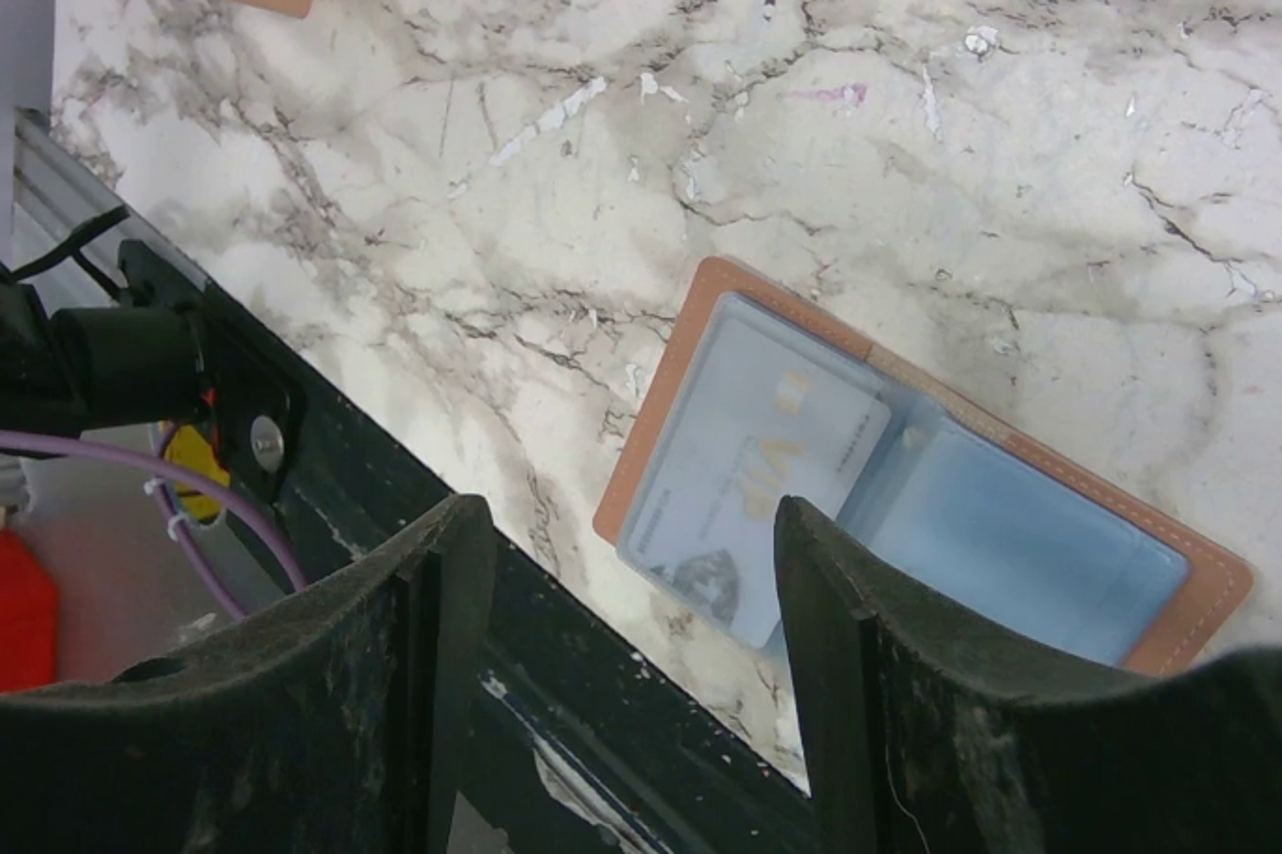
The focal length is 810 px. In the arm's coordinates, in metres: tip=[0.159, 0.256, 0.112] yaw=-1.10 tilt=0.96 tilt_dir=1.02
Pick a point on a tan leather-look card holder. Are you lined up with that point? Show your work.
Tan leather-look card holder: pixel (909, 481)
Where the gripper would land, going straight down: (838, 452)
Error right in the image ≈ 0.019 m
Error up in the image ≈ -0.006 m
Image right, in the arm's axes = (cos(yaw), sin(yaw)) = (cos(-1.10), sin(-1.10)) = (0.454, -0.891)
Image up, in the arm's axes = (-sin(yaw), cos(yaw)) = (0.891, 0.454)
Move = error right · image right + error up · image up = 0.019 · (0.454, -0.891) + (-0.006) · (0.891, 0.454) = (0.003, -0.020) m
Target = tip + move = (0.159, 0.256) + (0.003, -0.020) = (0.162, 0.236) m
Length of the move = √(0.003² + (-0.020)²) = 0.02022 m
Lined up (within 0.02 m)? 0.02022 ≥ 0.02, so no
